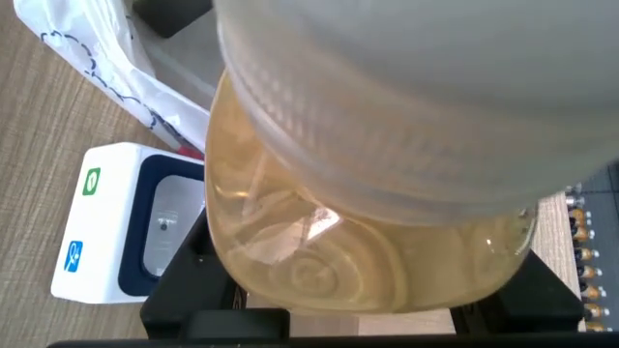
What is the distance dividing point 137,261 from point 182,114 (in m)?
0.099

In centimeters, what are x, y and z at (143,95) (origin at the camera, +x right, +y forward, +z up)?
(-10.7, 20.5, 5.0)

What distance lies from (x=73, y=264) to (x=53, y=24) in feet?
0.490

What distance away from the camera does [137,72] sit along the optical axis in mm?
197

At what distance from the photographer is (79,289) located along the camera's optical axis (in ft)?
0.592

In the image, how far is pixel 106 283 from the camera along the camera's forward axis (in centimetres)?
17.9

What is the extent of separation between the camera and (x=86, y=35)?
200 mm

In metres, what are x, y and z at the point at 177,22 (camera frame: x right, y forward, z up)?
(-0.110, 0.265, 0.126)

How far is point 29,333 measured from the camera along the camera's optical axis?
192 millimetres

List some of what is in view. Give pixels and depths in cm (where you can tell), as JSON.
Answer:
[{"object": "bottle", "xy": [368, 241]}, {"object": "scanner", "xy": [145, 227], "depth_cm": 19.6}]

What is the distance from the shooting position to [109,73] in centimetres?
21.3

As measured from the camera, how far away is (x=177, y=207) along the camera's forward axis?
8.45 inches

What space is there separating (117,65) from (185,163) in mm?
73

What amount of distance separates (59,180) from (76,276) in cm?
6.9

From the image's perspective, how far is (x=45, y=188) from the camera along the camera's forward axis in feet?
0.669
